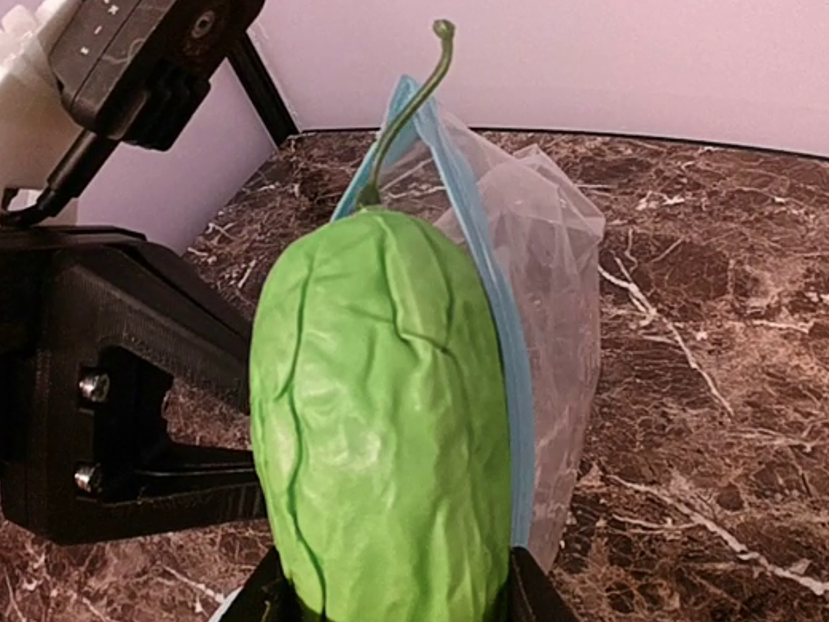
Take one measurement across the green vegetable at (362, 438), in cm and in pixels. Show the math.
Real size ~ 3.9 cm
Opposite edges: (251, 438), (509, 438)
Apparent size = 509 - 251 = 258 px
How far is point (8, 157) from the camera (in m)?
0.098
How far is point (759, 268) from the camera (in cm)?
34.7
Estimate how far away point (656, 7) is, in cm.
40.9
